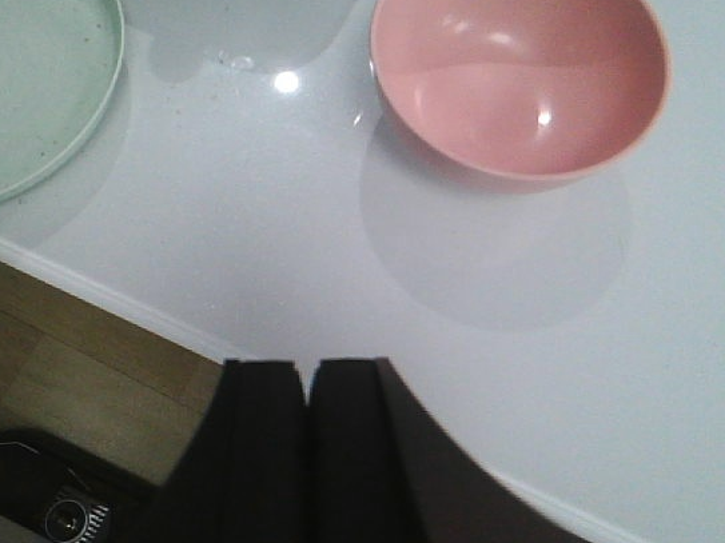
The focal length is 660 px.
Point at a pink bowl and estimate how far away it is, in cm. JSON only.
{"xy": [520, 54], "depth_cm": 35.2}
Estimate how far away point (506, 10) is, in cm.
34.5
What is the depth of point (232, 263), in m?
0.321
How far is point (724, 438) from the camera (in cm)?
29.6
